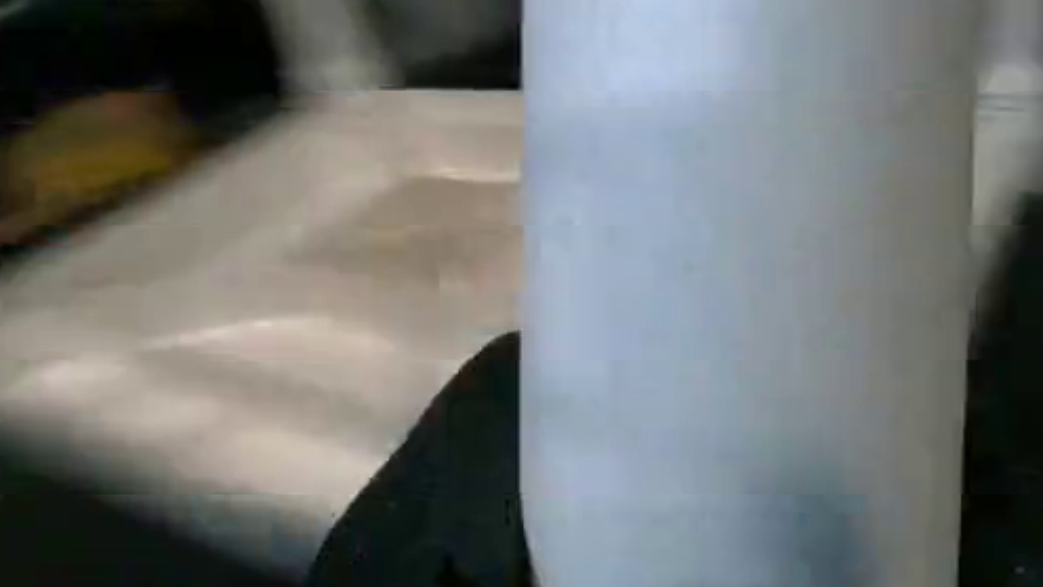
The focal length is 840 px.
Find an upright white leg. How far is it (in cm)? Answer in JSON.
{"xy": [734, 291], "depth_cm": 6.4}
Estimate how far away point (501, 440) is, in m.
0.083
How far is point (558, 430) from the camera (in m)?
0.072
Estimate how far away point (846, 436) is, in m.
0.066
